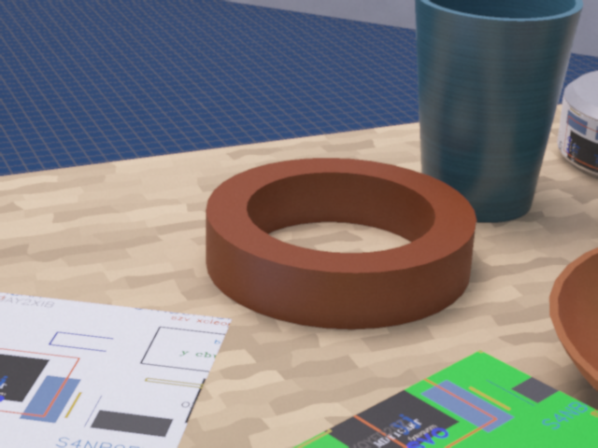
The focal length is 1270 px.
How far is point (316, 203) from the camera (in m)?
0.551
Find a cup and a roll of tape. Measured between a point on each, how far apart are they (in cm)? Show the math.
Cup: pixel (491, 95), depth ≈ 52.8 cm
Roll of tape: pixel (339, 276), depth ≈ 46.3 cm
Gap in the image plane ≈ 9.7 cm
Depth gap = 52.8 − 46.3 = 6.5 cm
Straight-line distance = √(gap in the image plane² + depth gap²) = √(9.7² + 6.5²) = 11.7 cm
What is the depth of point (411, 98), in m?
2.783
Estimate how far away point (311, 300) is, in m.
0.469
